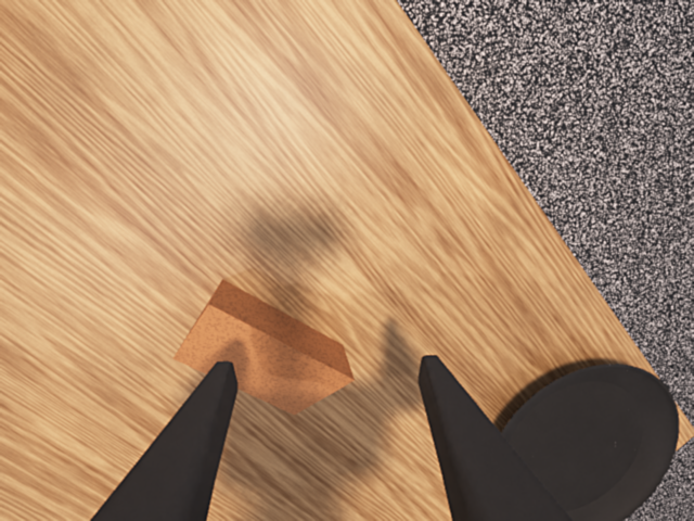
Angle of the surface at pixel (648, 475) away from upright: 59°
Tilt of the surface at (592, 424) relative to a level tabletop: 0°
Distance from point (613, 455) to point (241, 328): 26.4 centimeters
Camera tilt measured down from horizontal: 73°
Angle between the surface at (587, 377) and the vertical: 65°
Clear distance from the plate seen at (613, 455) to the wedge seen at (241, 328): 10.9 centimeters
